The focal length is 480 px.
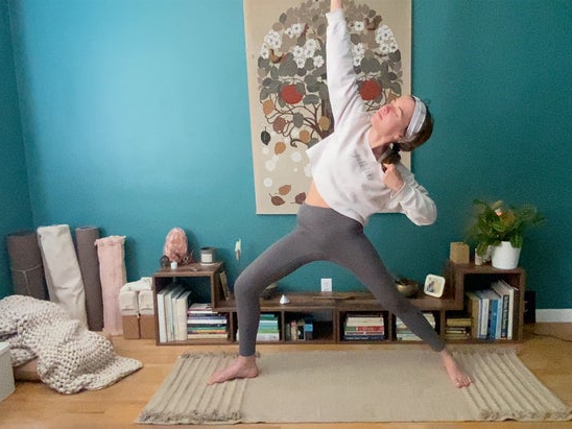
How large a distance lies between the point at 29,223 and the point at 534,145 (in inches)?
131

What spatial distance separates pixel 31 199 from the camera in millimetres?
3295

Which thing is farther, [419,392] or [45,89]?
[45,89]

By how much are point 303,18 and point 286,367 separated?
2.04 metres

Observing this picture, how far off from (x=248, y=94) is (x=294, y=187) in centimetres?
65

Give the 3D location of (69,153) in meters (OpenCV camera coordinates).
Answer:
(-1.40, -0.39, 3.20)

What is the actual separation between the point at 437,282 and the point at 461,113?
3.48ft

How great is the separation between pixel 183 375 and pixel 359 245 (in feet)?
3.84

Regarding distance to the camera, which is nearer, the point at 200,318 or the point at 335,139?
the point at 335,139

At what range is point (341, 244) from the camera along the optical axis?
2259mm

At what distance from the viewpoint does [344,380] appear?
2427 mm

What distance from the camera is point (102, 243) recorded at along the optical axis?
3115 mm

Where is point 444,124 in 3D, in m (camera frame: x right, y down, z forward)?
(0.99, -0.56, 2.97)

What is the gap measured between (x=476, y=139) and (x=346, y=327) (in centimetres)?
142

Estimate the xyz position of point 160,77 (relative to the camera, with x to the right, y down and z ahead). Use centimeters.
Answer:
(-79, -86, 306)

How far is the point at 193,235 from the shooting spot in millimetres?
3203

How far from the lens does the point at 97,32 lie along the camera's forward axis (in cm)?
305

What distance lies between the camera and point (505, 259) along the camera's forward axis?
2.75 metres

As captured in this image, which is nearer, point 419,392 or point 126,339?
point 419,392

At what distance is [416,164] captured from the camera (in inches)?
118

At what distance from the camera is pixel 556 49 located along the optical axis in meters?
2.85
